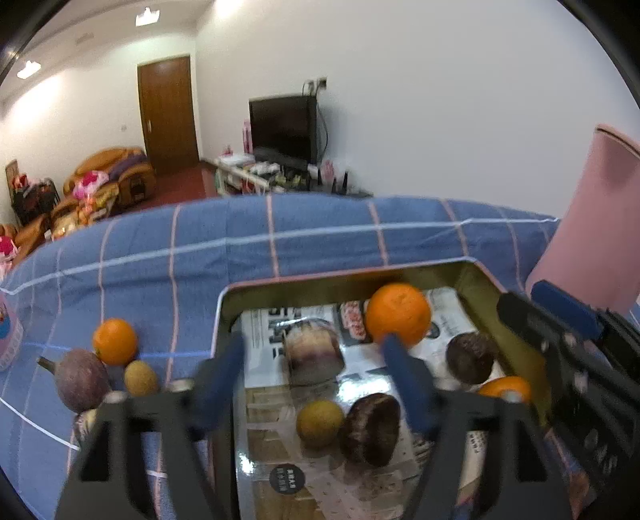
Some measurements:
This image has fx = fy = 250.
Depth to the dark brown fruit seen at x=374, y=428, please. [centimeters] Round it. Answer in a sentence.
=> Relative to the camera, the dark brown fruit seen at x=374, y=428 sits at a depth of 10cm.
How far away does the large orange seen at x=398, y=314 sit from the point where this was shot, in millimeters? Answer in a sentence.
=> The large orange seen at x=398, y=314 is at a depth of 148mm.
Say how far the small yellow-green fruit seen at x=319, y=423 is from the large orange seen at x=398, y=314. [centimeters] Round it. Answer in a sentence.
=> The distance of the small yellow-green fruit seen at x=319, y=423 from the large orange seen at x=398, y=314 is about 8cm.
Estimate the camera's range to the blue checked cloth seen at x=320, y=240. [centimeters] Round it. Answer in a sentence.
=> The blue checked cloth seen at x=320, y=240 lies at roughly 20cm from the camera.
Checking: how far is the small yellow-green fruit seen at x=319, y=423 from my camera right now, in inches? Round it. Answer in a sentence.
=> The depth of the small yellow-green fruit seen at x=319, y=423 is 4in.
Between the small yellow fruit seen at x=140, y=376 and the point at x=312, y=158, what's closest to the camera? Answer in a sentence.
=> Comparing the small yellow fruit seen at x=140, y=376 and the point at x=312, y=158, the smaller distance from the camera belongs to the small yellow fruit seen at x=140, y=376.
